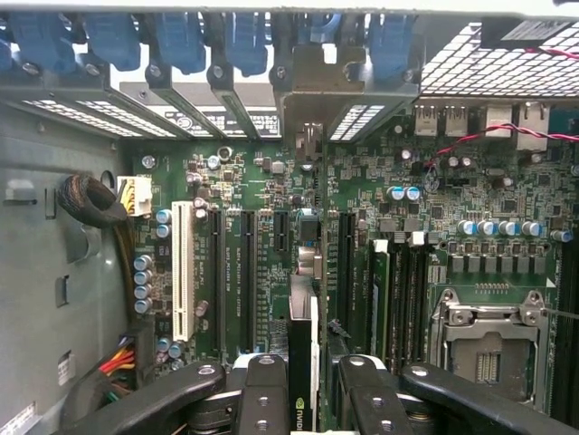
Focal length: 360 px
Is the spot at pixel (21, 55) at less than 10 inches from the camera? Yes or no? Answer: yes
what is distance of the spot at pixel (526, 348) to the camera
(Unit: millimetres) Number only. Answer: 229
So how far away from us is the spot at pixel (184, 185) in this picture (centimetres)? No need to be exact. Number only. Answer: 23
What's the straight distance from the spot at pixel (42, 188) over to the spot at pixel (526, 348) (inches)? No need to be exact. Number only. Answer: 11
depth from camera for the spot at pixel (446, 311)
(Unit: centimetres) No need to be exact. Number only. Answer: 23
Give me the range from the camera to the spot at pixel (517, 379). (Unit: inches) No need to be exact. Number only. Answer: 9
